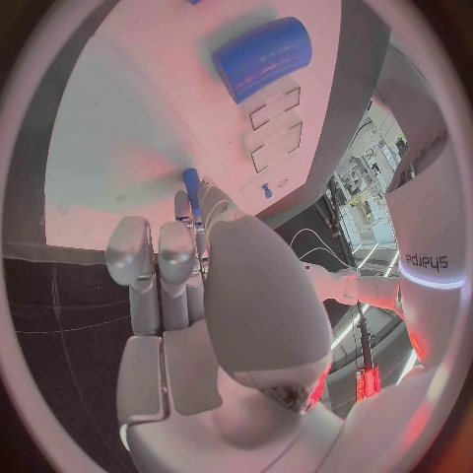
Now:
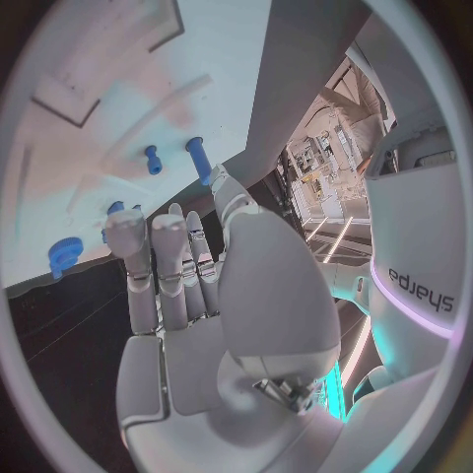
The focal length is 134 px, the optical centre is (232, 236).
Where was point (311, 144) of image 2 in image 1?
[358, 164]
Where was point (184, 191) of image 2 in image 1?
[262, 211]
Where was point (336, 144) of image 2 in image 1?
[381, 161]
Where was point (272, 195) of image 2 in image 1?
[322, 218]
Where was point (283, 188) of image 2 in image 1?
[331, 211]
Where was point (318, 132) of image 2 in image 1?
[363, 151]
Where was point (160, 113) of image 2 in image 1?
[272, 168]
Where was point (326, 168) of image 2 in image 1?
[374, 188]
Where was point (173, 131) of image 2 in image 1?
[274, 176]
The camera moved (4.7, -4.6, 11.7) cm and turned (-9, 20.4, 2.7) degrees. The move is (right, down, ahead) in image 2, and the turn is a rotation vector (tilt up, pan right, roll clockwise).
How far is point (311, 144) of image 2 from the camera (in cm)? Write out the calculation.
Same point in image 1: (358, 164)
Lens distortion: too large to triangulate
Depth ≈ 257.2 cm
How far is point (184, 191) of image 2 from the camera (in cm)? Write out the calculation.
Same point in image 1: (262, 211)
Lens distortion: too large to triangulate
Depth ≈ 26.9 cm
